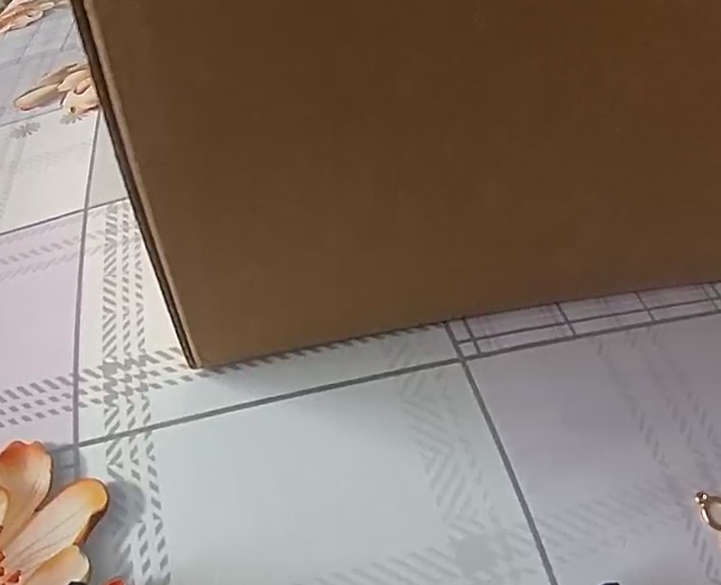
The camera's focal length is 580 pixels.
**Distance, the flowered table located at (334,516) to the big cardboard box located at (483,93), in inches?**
Approximately 3.5 inches.

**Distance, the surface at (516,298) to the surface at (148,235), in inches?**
Approximately 3.6 inches.

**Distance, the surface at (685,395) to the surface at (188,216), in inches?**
Approximately 5.2 inches.

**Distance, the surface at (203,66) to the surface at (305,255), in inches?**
Approximately 1.9 inches.

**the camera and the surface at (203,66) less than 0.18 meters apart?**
yes

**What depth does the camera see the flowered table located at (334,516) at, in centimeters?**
I'd say 11.5 centimeters.

